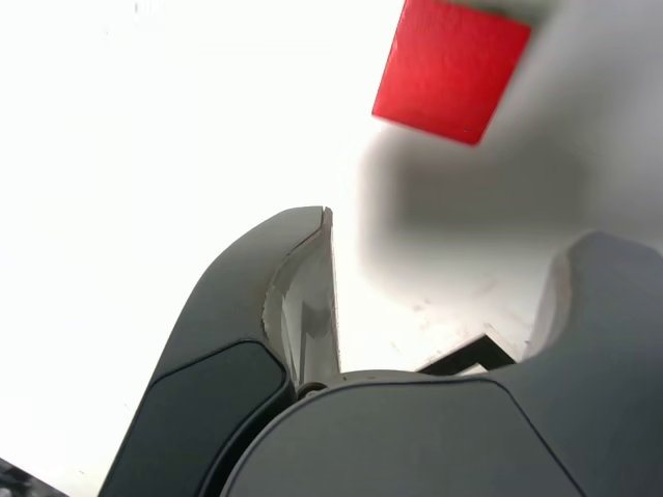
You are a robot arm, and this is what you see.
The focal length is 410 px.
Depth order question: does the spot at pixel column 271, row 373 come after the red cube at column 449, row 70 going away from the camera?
No.
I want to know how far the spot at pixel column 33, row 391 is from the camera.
38.3 centimeters.
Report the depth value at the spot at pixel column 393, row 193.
20.2 centimeters.
